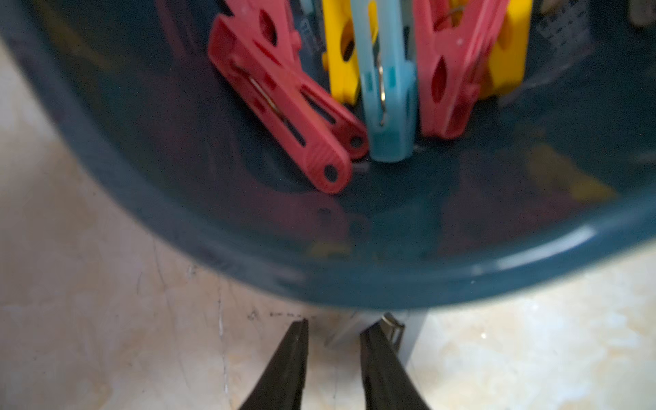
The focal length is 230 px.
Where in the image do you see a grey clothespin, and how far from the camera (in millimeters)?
(414, 330), 94 millimeters

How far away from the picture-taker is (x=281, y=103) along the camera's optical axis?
0.063 meters

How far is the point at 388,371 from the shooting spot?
0.217 feet

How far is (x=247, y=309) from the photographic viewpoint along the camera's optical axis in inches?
4.06

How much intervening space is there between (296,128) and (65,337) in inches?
6.40

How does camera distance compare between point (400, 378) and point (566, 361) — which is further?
point (566, 361)

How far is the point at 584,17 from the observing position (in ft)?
0.238

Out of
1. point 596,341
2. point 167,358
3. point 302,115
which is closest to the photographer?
point 302,115

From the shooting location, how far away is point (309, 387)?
4.05 inches

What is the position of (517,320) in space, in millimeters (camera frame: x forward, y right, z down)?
(88, 72, 42)

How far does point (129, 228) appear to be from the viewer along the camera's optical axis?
0.107 metres

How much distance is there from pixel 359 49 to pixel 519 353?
0.119 metres

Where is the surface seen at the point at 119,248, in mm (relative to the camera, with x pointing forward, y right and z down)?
(109, -101, 20)

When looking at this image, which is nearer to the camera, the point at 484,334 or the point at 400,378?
the point at 400,378

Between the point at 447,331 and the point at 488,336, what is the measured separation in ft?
0.049

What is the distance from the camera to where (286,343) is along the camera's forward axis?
0.255 feet

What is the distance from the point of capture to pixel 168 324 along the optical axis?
0.359 ft

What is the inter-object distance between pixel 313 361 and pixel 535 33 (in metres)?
0.142
